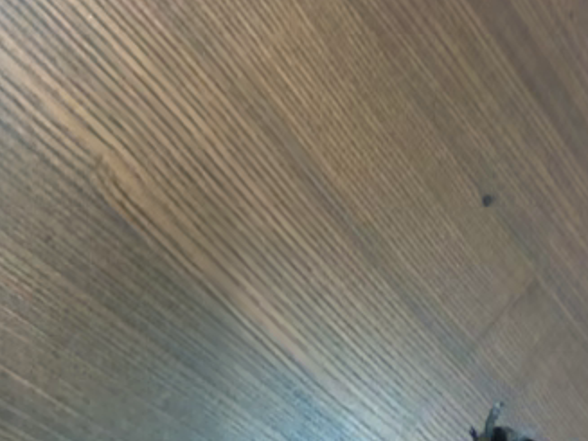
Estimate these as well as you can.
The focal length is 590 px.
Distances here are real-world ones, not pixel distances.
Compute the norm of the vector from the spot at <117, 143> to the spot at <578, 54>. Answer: 18.9 cm
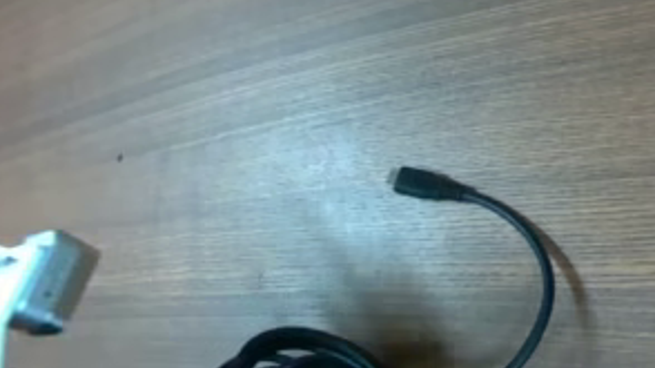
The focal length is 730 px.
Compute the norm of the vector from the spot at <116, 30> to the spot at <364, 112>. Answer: 26.5 cm
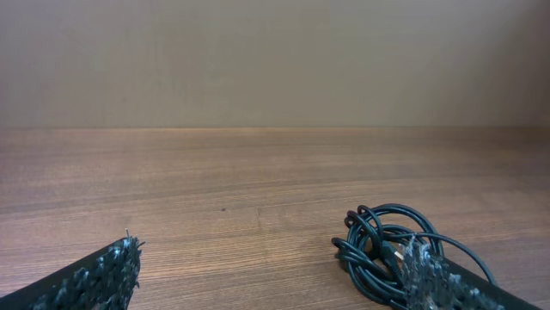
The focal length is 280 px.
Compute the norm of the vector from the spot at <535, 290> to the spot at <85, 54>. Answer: 74.5 cm
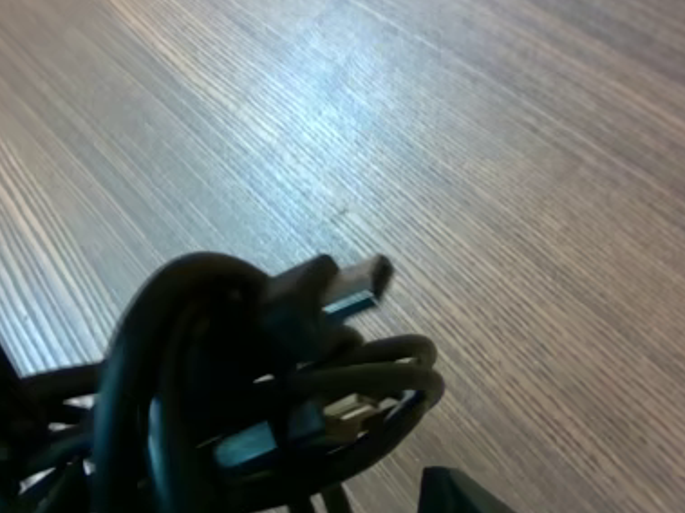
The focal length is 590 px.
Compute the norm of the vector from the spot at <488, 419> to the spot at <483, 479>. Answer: 2.5 cm
